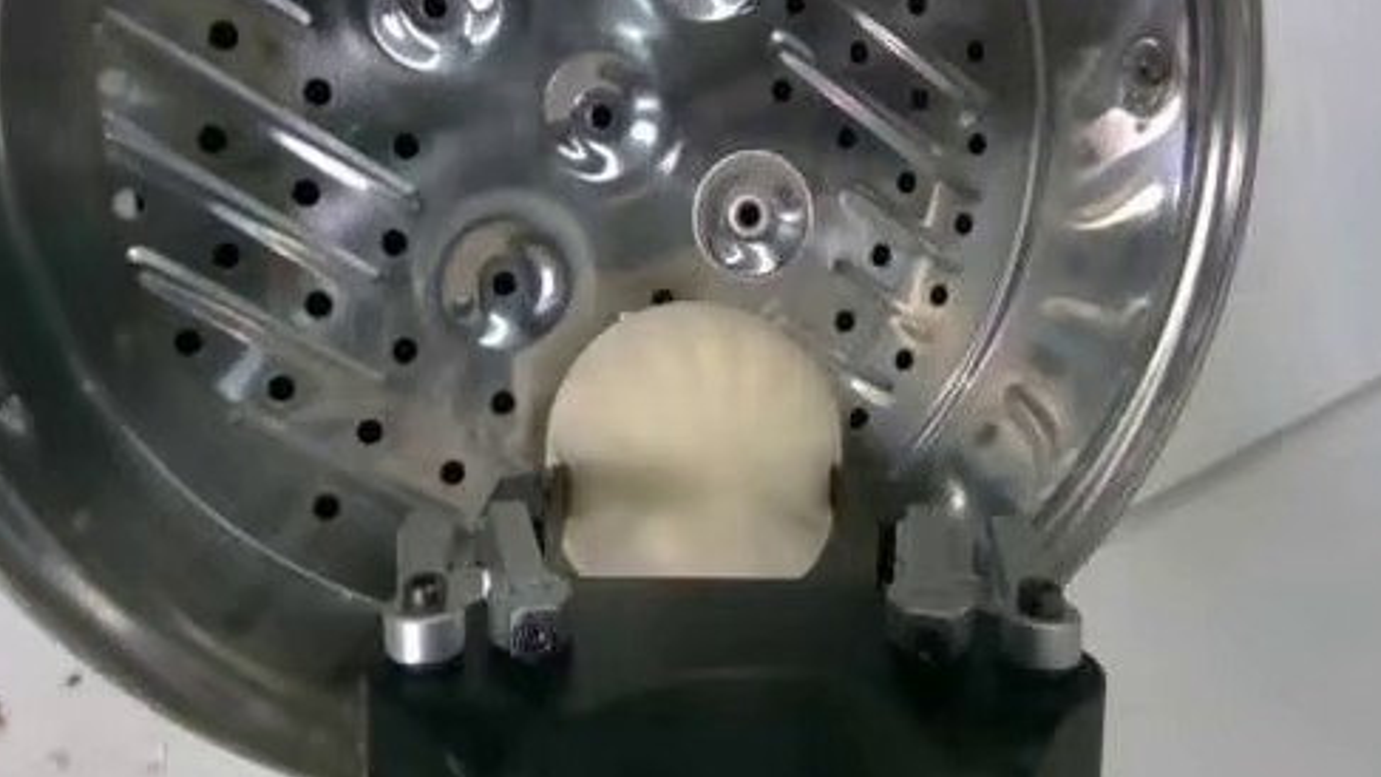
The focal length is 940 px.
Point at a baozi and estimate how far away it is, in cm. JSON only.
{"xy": [696, 440], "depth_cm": 23.0}
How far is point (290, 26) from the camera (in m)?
0.22
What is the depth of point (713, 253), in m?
0.27
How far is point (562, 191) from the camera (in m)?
0.25
